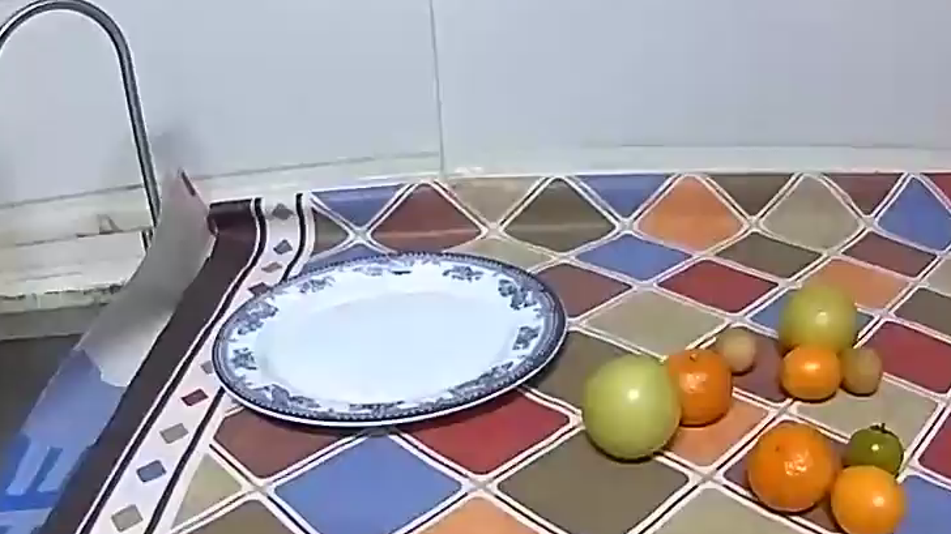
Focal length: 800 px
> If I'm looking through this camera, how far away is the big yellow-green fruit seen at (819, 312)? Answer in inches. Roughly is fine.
Somewhere near 17 in.
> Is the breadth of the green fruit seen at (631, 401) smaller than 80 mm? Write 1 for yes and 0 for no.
1
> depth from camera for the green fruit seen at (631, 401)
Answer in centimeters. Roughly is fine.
37 cm or so.
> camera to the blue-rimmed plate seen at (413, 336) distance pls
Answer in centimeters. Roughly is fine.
Its depth is about 51 cm.
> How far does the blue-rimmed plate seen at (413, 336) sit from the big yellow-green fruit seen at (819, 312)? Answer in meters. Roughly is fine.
0.25 m or so.
